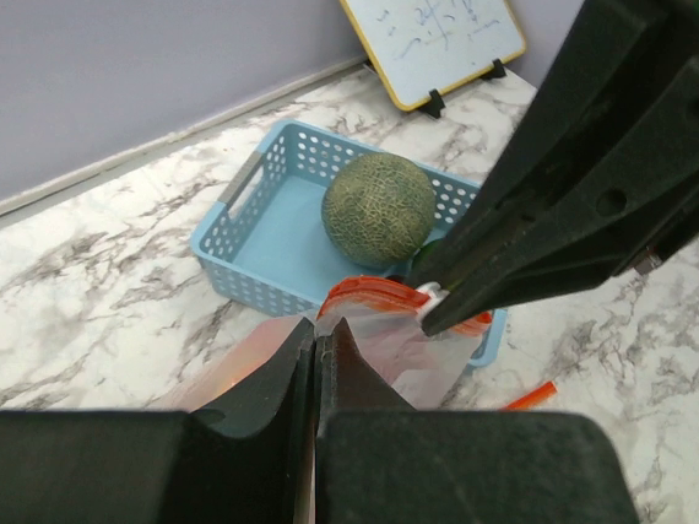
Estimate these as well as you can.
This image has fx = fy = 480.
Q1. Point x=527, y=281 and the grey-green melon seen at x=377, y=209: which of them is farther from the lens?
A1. The grey-green melon seen at x=377, y=209.

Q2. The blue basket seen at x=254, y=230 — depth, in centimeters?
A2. 55.9 cm.

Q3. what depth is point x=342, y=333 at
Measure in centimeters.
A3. 12.5 cm.

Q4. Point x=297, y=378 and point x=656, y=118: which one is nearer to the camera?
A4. Point x=297, y=378.

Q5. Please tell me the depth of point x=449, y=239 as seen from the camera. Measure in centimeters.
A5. 17.8 cm.

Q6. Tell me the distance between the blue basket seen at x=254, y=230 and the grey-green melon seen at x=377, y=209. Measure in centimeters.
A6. 17.1 cm.

